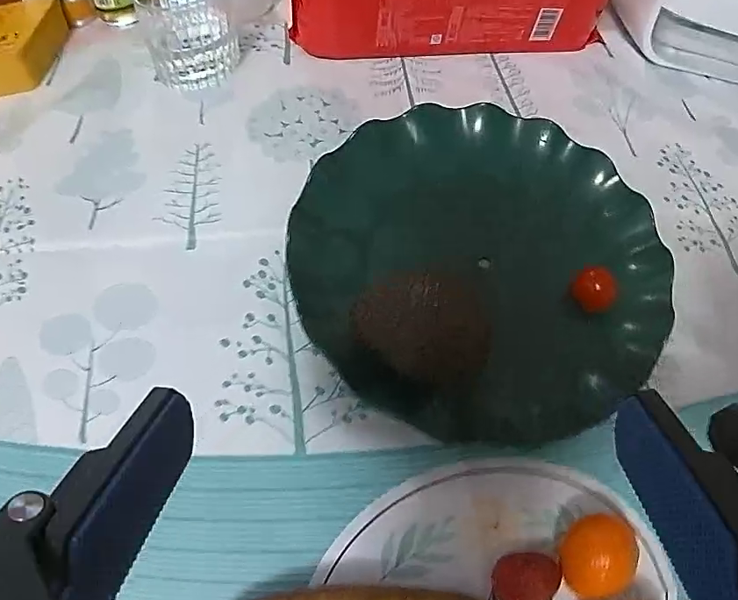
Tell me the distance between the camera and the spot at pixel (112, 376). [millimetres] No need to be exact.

293

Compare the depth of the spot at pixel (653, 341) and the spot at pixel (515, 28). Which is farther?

spot at pixel (515, 28)

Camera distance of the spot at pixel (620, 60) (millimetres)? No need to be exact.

451

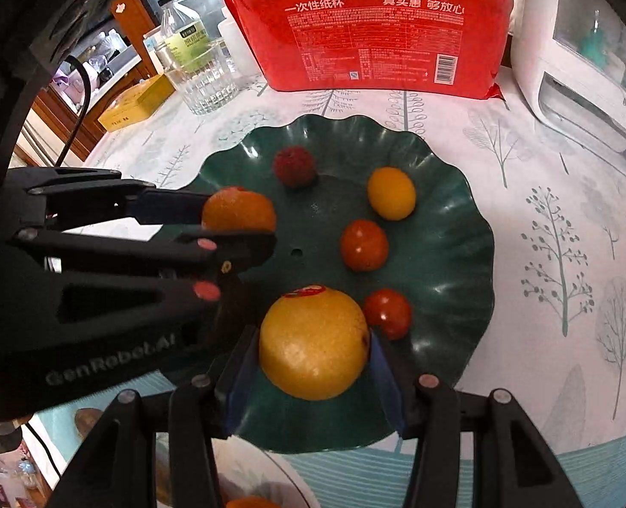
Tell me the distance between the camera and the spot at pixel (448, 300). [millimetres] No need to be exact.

132

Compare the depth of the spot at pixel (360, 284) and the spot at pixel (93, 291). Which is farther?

spot at pixel (360, 284)

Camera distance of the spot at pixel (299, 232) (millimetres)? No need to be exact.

181

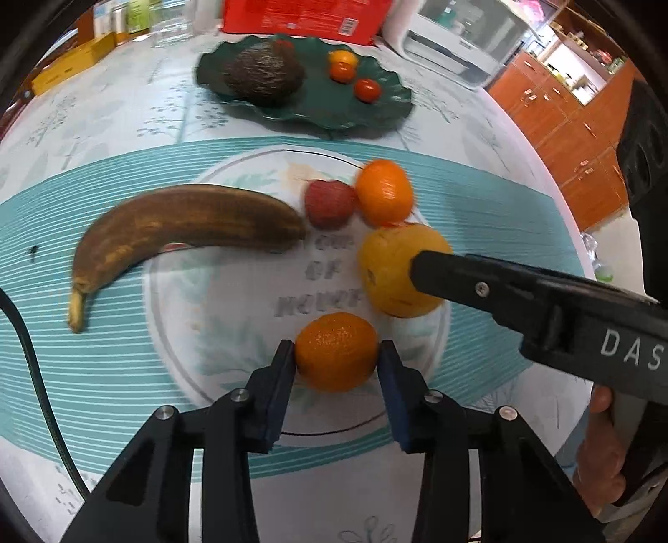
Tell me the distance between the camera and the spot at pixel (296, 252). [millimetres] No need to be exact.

152

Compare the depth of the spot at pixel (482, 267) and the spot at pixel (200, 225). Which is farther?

spot at pixel (200, 225)

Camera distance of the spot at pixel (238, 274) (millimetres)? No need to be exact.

138

